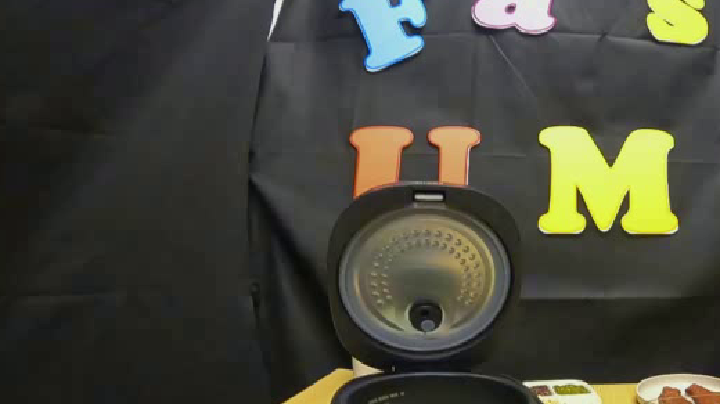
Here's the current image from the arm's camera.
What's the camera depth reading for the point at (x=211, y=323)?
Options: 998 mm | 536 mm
998 mm
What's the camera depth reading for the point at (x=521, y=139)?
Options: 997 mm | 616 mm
997 mm
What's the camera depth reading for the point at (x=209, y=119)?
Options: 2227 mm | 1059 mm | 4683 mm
1059 mm
